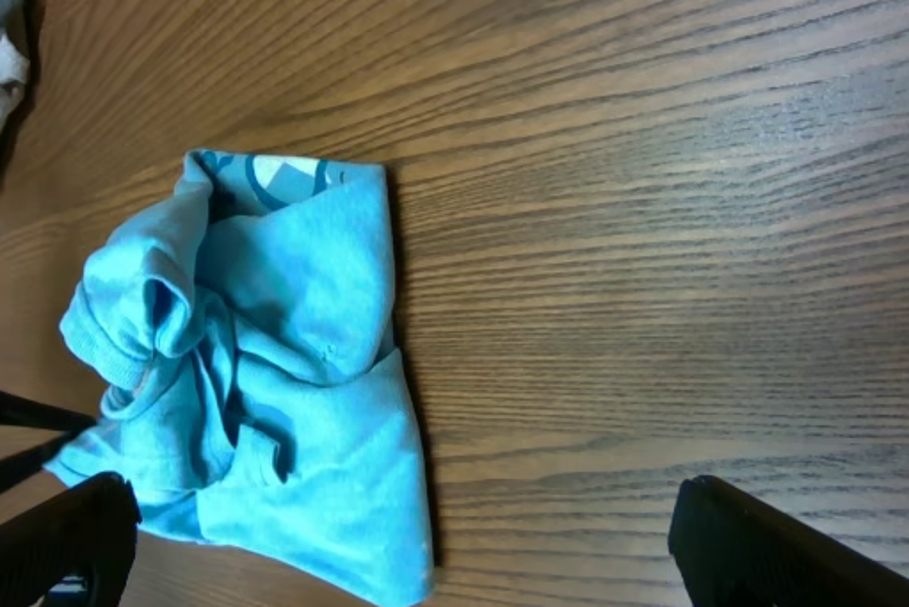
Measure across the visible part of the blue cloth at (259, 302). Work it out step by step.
True span ~ 20.1 cm
Endpoints: (238, 545), (272, 156)
Span in the image = sqrt((272 - 238)**2 + (545 - 156)**2) = 390 px
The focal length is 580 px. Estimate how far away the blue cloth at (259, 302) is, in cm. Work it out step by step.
Depth = focal length * true span / span in the image = 580 * 20.1 / 390 = 29.9 cm
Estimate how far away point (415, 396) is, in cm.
27.1
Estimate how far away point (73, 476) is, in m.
0.332
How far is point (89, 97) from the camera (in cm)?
39.7
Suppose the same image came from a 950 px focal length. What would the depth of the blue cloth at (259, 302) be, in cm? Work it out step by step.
Depth = focal length * true span / span in the image = 950 * 20.1 / 390 = 49.0 cm
